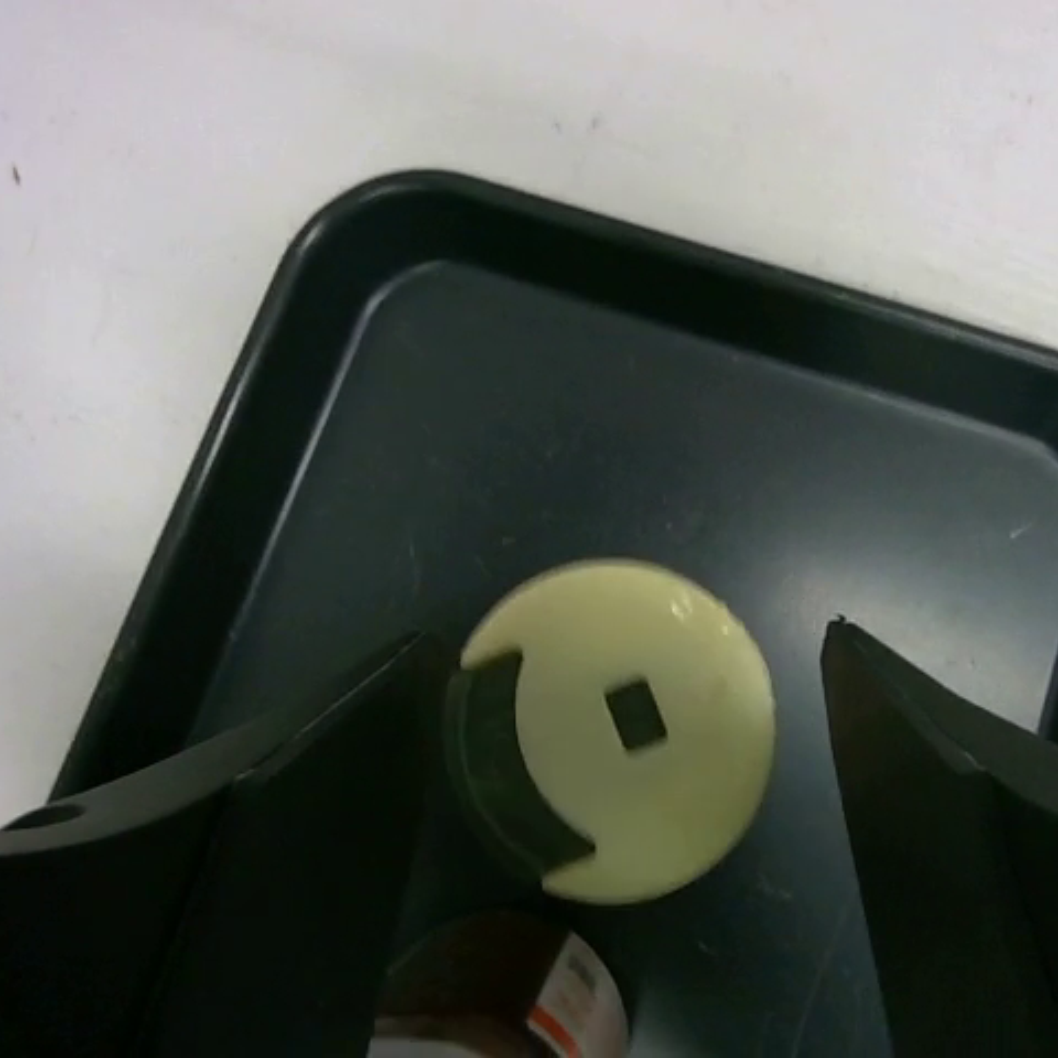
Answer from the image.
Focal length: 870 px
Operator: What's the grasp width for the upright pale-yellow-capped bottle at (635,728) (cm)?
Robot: about 4.6 centimeters
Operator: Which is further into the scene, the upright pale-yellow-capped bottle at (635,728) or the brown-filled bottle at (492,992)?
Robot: the brown-filled bottle
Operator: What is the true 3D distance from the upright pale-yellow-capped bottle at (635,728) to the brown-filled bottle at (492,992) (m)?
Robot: about 0.077 meters
